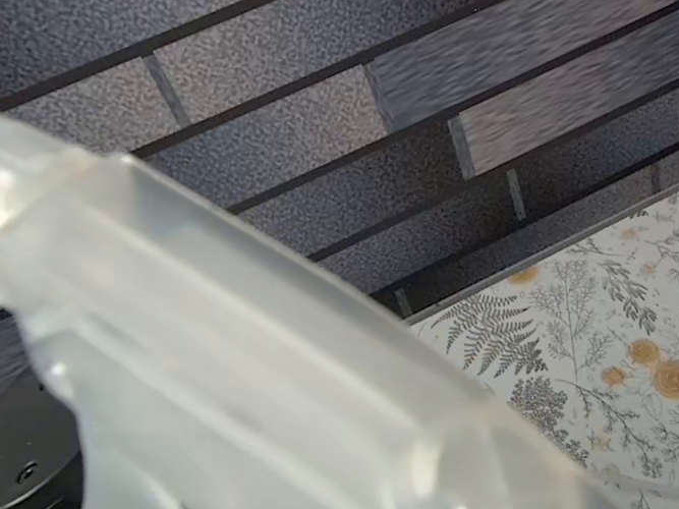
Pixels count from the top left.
[request] Is the spot at pixel (567,431) less than 1000 mm out from the lens? (Y/N)
[reply] Y
[request] Let me check the distance from the spot at pixel (570,142) to the spot at pixel (357,35). Report lengths in millimetres.
[reply] about 287 mm
[request] Work out how far the spot at pixel (627,334) is from the camera's viewpoint. Report lengths in millimetres.
[reply] about 650 mm
[request] Which is further off, the spot at pixel (399,42) or the spot at pixel (570,142)?
[reply] the spot at pixel (570,142)
[request] what depth is the spot at pixel (462,164) at
Report lengths in millimetres.
[reply] about 742 mm
[request] Quick one: depth of the spot at pixel (127,76)? Report lengths in millimetres.
[reply] about 624 mm
